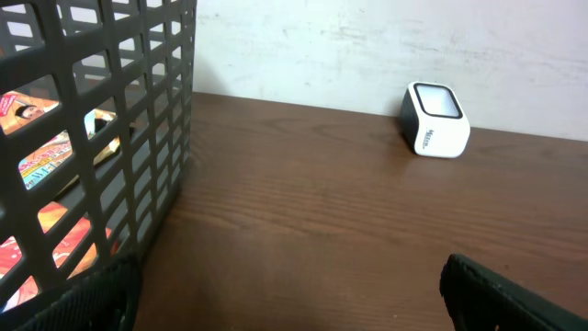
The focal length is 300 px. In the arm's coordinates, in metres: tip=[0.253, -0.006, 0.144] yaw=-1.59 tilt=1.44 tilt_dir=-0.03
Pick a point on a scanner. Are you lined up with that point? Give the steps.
Scanner: at (436, 119)
Where the gripper would land if lowered vertically: below the image
Gap right in the image ≈ 0.231 m
Gap up in the image ≈ 0.366 m
Image right, in the arm's axes = (cos(yaw), sin(yaw)) = (cos(-1.59), sin(-1.59)) = (-0.019, -1.000)
Image up, in the arm's axes = (-sin(yaw), cos(yaw)) = (1.000, -0.019)
Move = gap right · image right + gap up · image up = 0.231 · (-0.019, -1.000) + 0.366 · (1.000, -0.019) = (0.362, -0.238) m
Goal = tip + move = (0.253, -0.006) + (0.362, -0.238) = (0.615, -0.244) m
Length of the move = √(0.362² + (-0.238)²) = 0.433 m
Lined up (within 0.02 m)? 0.433 ≥ 0.02, so no
